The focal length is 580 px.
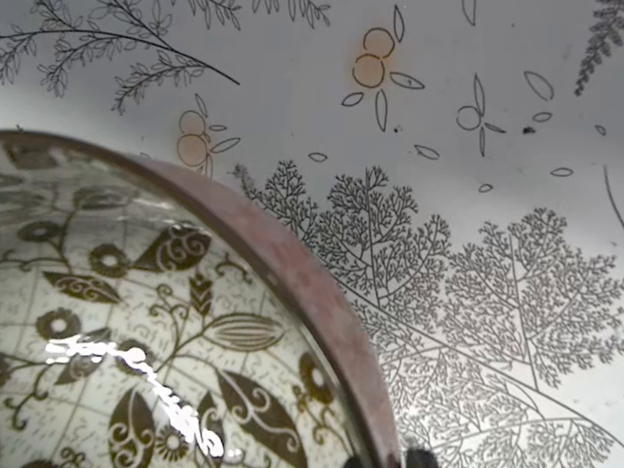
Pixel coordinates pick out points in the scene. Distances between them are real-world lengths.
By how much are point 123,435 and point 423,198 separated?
0.095 meters

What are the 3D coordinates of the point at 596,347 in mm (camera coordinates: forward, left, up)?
(163, -83, -30)

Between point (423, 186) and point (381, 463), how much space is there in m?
0.095

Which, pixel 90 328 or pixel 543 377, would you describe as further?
pixel 543 377

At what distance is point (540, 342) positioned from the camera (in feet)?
0.550

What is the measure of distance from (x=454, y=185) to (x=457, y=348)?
4.7cm

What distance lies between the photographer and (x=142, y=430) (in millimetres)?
148

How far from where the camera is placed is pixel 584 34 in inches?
5.64

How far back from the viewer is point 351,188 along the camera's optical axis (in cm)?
17.4

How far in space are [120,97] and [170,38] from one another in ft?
0.083

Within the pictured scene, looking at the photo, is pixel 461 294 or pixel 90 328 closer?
pixel 90 328

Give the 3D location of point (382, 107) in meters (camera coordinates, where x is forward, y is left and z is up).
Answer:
(0.165, -0.022, 0.035)

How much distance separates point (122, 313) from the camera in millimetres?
147

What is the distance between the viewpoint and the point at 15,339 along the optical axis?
142 millimetres

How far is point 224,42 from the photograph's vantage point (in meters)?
0.175

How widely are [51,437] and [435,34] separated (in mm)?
133

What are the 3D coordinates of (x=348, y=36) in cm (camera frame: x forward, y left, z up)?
(16.3, -1.1, 5.4)

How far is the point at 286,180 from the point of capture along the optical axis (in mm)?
180

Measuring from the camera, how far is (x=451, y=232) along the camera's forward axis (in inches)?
6.61

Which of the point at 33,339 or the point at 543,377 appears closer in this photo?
the point at 33,339

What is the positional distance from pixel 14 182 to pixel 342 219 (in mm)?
90
